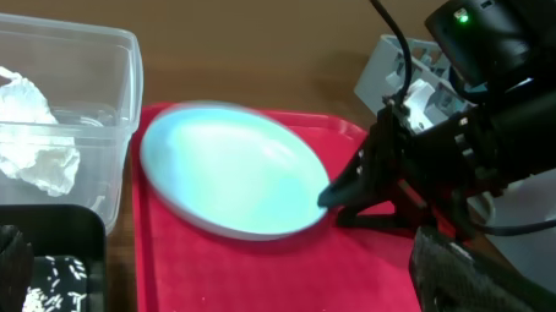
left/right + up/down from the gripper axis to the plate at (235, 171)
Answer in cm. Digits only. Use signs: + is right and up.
[1.5, -16.4]
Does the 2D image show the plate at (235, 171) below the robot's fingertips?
no
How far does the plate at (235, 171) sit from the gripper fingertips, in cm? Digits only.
30.8
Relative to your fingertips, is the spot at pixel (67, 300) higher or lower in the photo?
lower
